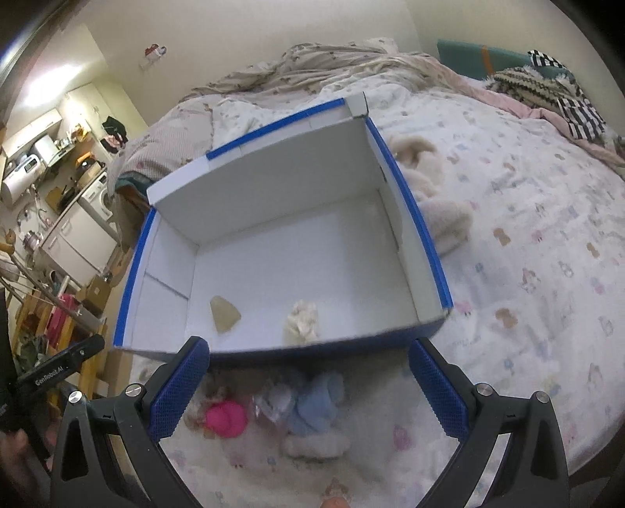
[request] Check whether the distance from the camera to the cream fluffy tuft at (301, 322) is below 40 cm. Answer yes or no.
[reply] yes
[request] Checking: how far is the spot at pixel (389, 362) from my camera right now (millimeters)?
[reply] ~220 mm
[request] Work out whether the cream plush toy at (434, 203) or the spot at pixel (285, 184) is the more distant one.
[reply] the spot at pixel (285, 184)
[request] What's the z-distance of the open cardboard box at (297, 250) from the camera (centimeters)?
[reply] ~31.9 cm
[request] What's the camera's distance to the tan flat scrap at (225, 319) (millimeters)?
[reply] ~294 mm
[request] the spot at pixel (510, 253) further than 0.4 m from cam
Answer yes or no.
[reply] no
